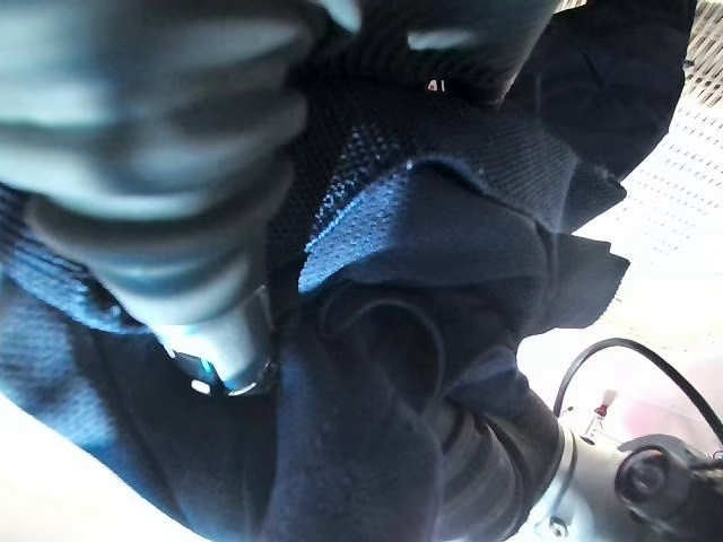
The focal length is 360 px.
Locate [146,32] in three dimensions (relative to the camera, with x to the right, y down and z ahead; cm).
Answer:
(-2.1, -2.7, 3.7)

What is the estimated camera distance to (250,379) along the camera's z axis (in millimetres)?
75

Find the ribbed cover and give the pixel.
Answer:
(146, 146)

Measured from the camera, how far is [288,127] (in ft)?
0.176

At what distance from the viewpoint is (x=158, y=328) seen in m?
0.065

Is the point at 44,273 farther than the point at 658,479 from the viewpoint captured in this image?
No

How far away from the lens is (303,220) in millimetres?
68

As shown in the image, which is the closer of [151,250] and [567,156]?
[151,250]

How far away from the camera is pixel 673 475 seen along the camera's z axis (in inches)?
5.67

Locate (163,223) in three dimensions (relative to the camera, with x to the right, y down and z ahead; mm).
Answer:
(-27, -10, 53)

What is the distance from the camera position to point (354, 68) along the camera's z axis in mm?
63

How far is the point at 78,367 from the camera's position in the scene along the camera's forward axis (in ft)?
0.219

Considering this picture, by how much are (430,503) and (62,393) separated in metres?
0.074

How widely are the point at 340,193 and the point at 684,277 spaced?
433mm

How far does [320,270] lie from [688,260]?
0.419 meters

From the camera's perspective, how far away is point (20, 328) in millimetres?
64

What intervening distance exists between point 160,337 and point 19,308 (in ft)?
0.078

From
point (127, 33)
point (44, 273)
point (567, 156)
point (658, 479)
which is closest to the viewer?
point (127, 33)

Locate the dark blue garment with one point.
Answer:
[451, 227]
